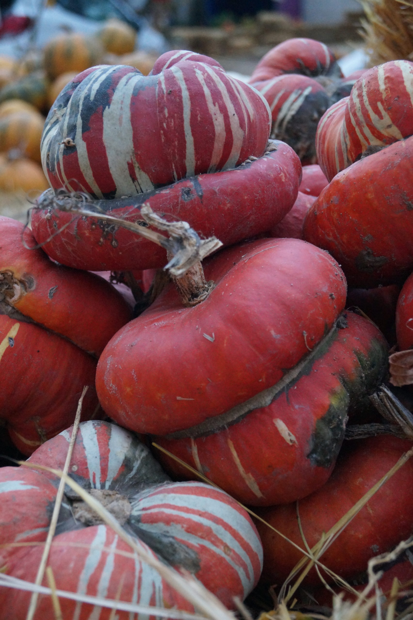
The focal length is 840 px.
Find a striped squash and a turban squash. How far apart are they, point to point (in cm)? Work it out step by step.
Striped squash: pixel (151, 127), depth ≈ 74.2 cm
Turban squash: pixel (247, 370), depth ≈ 69.7 cm
Difference in the image plane ≈ 22.9 cm
Depth difference = 74.2 - 69.7 = 4.5 cm
Total distance = √(difference in the image plane² + depth difference²) = √(22.9² + 4.5²) = 23.3 cm
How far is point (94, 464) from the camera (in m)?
0.74
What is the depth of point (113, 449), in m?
0.76
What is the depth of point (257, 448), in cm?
71.8
